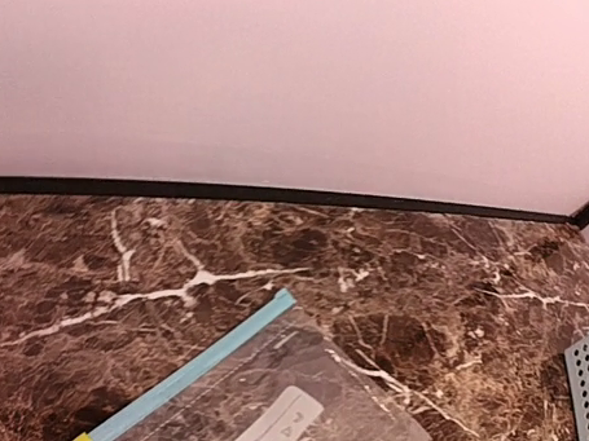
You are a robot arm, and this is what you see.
[INFO] sensor-to-pixel (x=196, y=367) distance: 314 mm
[INFO] d(pixel (x=196, y=367), pixel (x=56, y=317)): 113 mm
[INFO] depth at pixel (x=264, y=39): 333 mm
